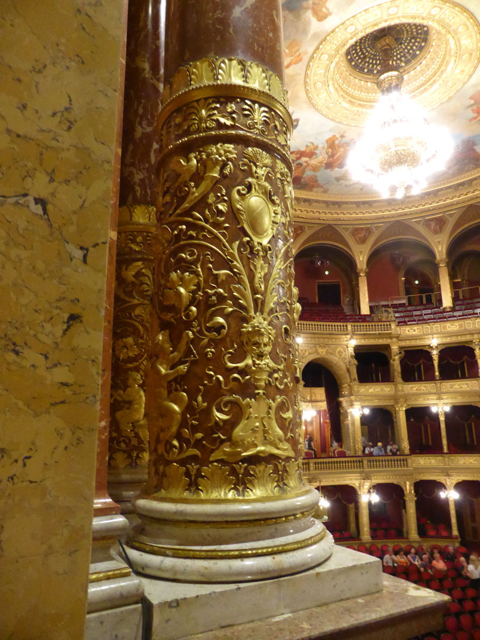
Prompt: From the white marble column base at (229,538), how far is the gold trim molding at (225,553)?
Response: approximately 0.06 m

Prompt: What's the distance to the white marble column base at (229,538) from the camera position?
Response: approximately 2.54 m

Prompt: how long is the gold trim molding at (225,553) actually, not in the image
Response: approximately 0.84 m

